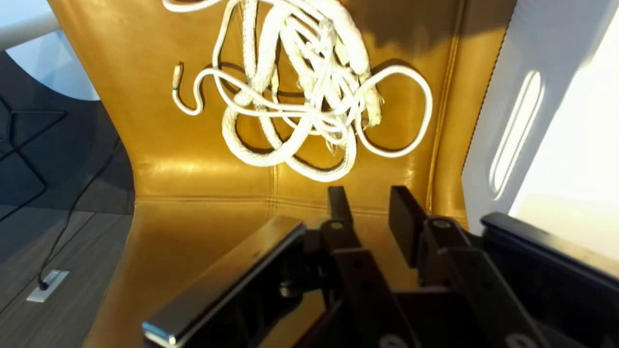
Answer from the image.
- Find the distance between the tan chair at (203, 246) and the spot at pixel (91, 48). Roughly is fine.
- 28 centimeters
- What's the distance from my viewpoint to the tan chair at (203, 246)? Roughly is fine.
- 48 centimeters
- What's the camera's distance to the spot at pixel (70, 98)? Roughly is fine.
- 137 centimeters
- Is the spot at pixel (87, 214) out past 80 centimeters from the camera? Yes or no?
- yes
